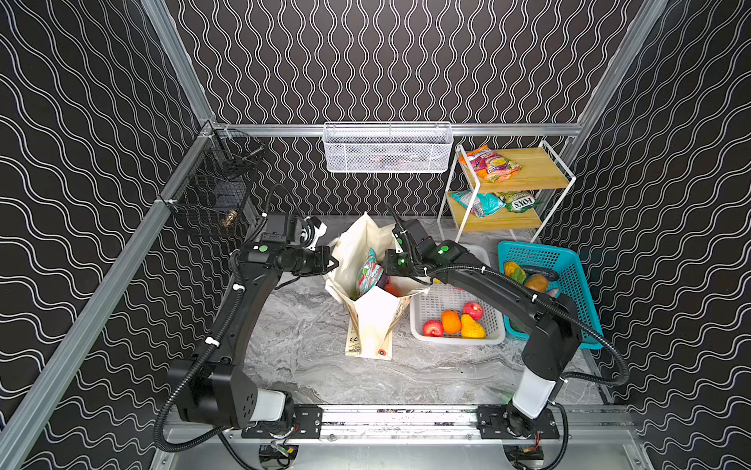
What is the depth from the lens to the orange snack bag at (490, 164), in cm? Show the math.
Opposite edges: (468, 152), (512, 176)
Actual size ~ 14.9 cm
Size in pixels = sqrt((512 - 468)**2 + (176 - 152)**2) = 50 px
Focal length ~ 290 px
Distance from the camera = focal length * actual size / size in pixels = 290 * 14.9 / 50 = 86.4 cm
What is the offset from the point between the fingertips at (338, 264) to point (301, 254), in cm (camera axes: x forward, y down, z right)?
-12.2, -2.8, -6.8
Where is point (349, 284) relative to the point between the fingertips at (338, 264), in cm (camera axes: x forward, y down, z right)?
13.1, 7.2, 1.5
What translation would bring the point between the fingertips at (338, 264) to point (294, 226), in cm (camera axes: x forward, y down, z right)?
-13.8, -9.0, -8.0
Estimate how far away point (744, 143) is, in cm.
51.7
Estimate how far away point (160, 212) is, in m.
0.69
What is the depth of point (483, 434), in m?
0.74
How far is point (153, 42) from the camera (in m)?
0.72
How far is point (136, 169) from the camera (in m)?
0.66
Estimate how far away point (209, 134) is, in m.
0.90
